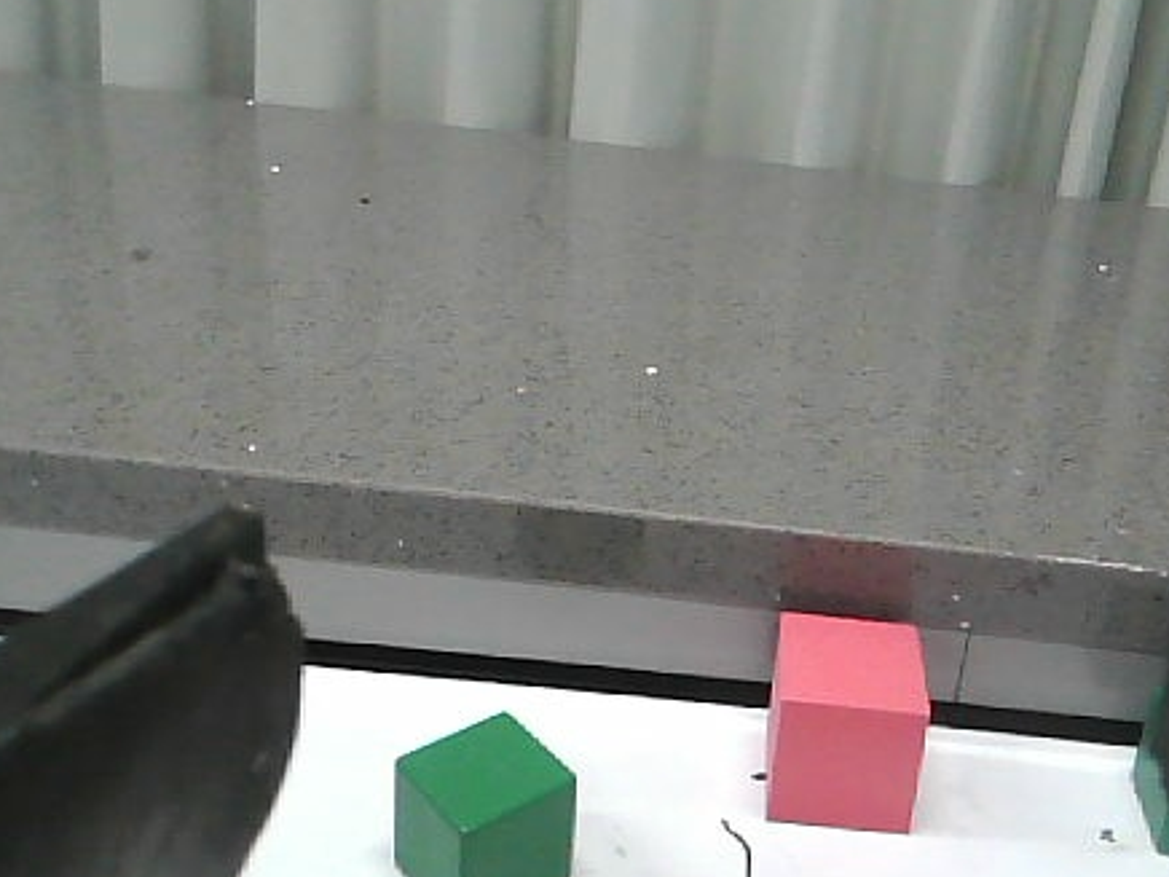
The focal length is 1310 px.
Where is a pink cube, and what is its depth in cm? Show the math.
Pixel: (851, 706)
Opposite edges: (838, 824), (858, 621)
Size in pixels = sqrt((858 - 838)**2 + (824 - 621)**2) = 204 px
Actual size ~ 8.1 cm
Depth = focal length * actual size / size in pixels = 1310 * 8.1 / 204 = 52.0 cm
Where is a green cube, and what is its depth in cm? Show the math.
Pixel: (481, 795)
Opposite edges: (401, 865), (571, 773)
Size in pixels = sqrt((571 - 401)**2 + (865 - 773)**2) = 193 px
Actual size ~ 7.1 cm
Depth = focal length * actual size / size in pixels = 1310 * 7.1 / 193 = 48.2 cm
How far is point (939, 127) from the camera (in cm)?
116.2
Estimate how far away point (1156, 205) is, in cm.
116.6
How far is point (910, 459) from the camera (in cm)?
64.1
